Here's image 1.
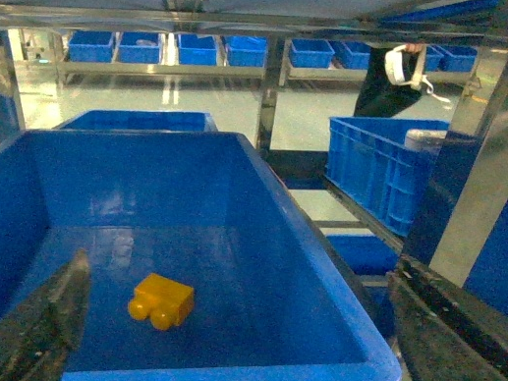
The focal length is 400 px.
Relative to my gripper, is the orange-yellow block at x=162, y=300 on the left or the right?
Left.

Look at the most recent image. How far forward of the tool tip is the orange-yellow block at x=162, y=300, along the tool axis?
25.6 centimetres.

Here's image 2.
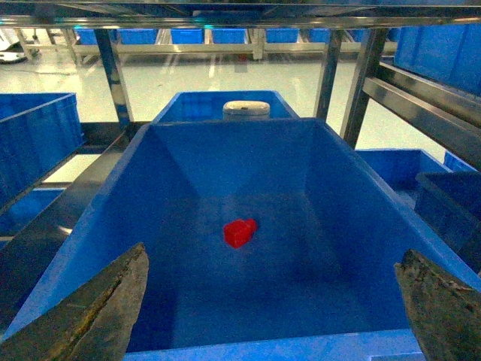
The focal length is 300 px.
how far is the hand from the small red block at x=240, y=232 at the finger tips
42.2 centimetres.

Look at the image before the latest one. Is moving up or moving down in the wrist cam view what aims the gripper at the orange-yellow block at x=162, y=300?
Down.

